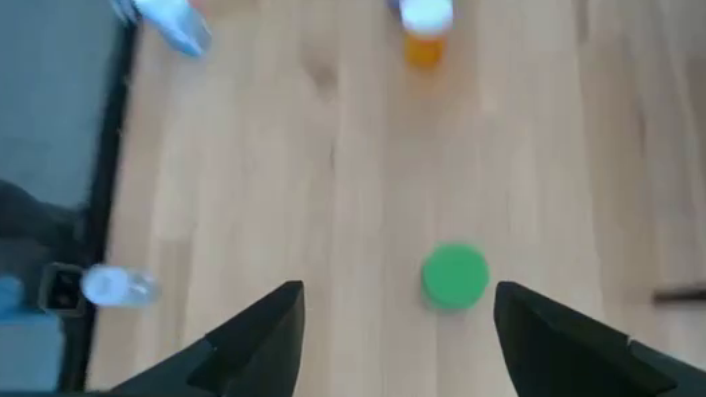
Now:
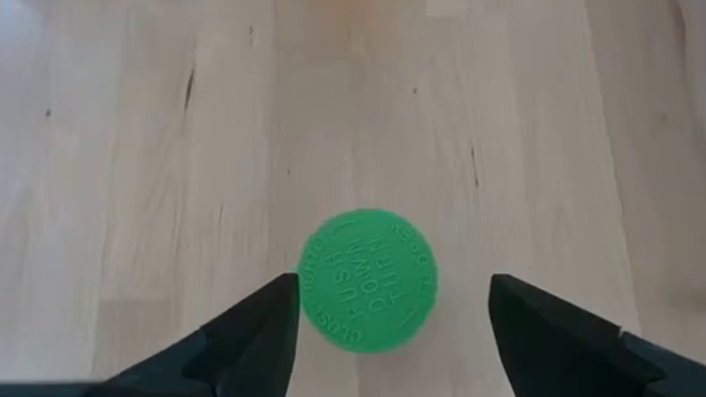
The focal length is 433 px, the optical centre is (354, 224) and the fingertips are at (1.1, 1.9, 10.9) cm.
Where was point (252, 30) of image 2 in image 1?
[371, 122]
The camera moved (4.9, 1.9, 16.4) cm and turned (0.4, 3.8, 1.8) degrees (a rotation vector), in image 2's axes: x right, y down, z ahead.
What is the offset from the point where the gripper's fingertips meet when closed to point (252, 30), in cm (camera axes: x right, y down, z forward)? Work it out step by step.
Match in image 1: (371, 122)
Lens distortion: small
With the camera's turn undone = (371, 122) rotated by (-0.4, -3.8, -1.8) degrees = (339, 125)
Shift in y = 125 - 30 = 95 px
Pixels from centre = 125 - 224 = -99 px
Depth = (focal length × move down - pixels from centre × move ahead) / shift = (433 × 1.9 - (-99) × 16.4) / 95 = (822.7 - (-1623.6)) / 95 = 2446.3 / 95 = 25.8 cm
Right of the camera = (x - centre x) × depth / focal length = (252 - 354) × 25.8 / 433 = -6.1 cm
Down from the camera = (y - centre y) × depth / focal length = (30 - 224) × 25.8 / 433 = -11.6 cm
Offset = (right, down, depth) - fingertips = (-6.1, -11.6, 25.8) - (1.1, 1.9, 10.9) = (-7.2, -13.5, 14.9) cm
Between the fingers? no
